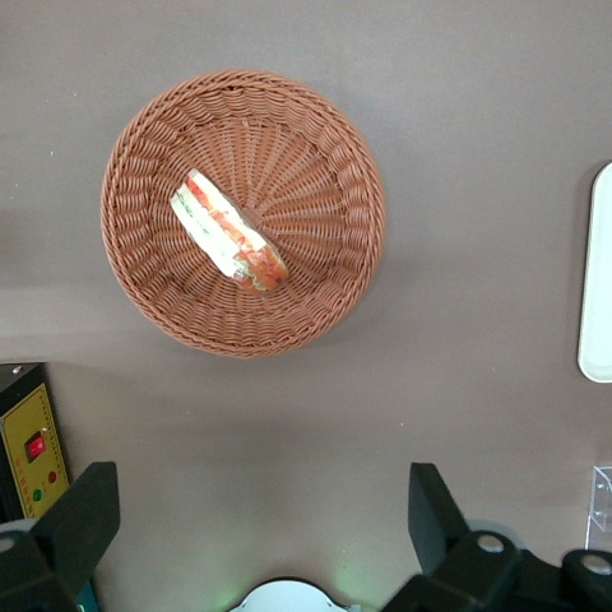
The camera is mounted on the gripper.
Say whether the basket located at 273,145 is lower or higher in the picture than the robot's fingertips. higher
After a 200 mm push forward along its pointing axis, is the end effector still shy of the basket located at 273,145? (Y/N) Y
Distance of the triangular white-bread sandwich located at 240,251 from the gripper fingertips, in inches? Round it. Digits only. 12
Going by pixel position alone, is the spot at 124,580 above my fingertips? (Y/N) N
